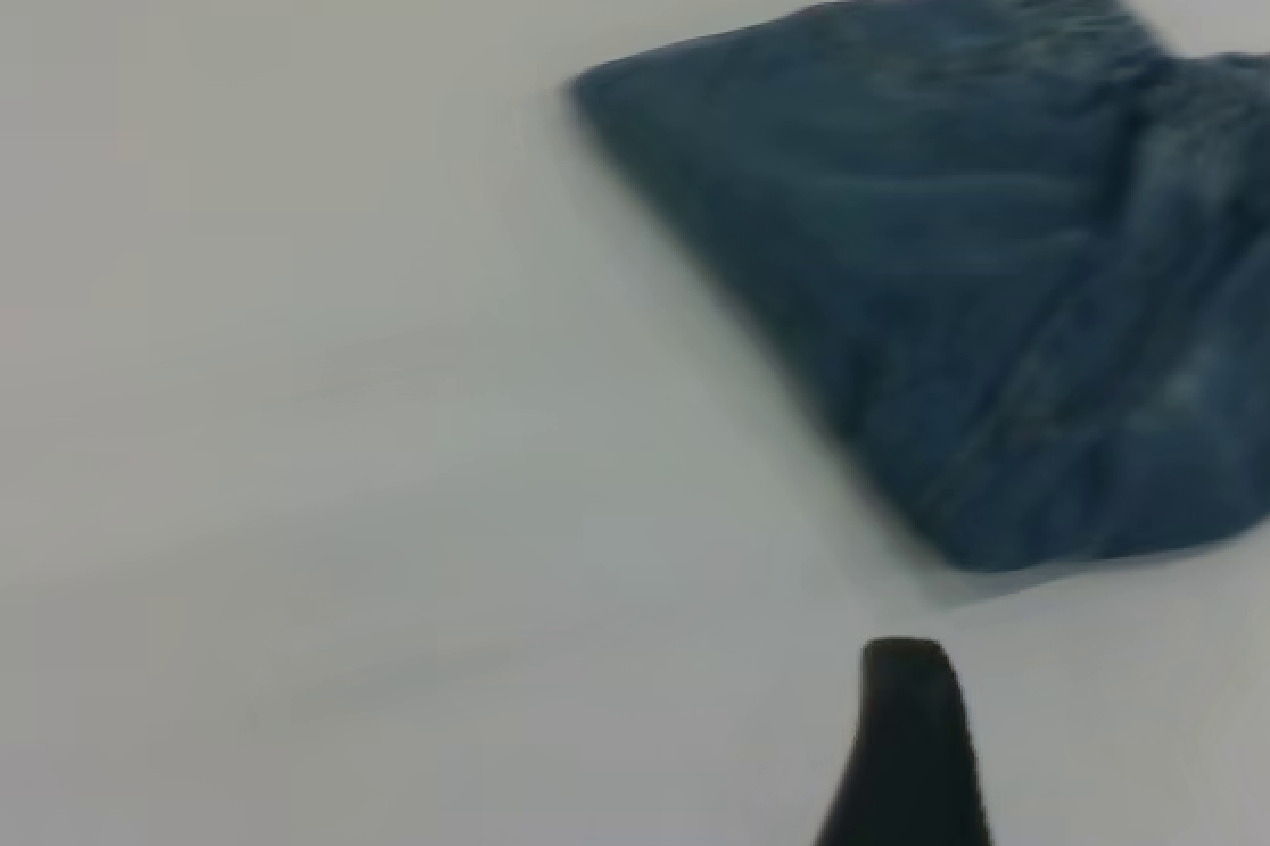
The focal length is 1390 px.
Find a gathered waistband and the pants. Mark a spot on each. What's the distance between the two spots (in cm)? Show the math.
Gathered waistband: at (1184, 110), depth ≈ 59.3 cm
Pants: at (1025, 278), depth ≈ 55.3 cm
Difference across the image ≈ 10.6 cm
Depth difference = 59.3 − 55.3 = 4.0 cm
Straight-line distance = √(difference across the image² + depth difference²) = √(10.6² + 4.0²) = 11.3 cm
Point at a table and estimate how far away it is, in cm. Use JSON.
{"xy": [344, 440], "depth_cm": 49.3}
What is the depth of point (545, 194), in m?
0.556
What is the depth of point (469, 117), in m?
0.568
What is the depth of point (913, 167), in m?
0.572
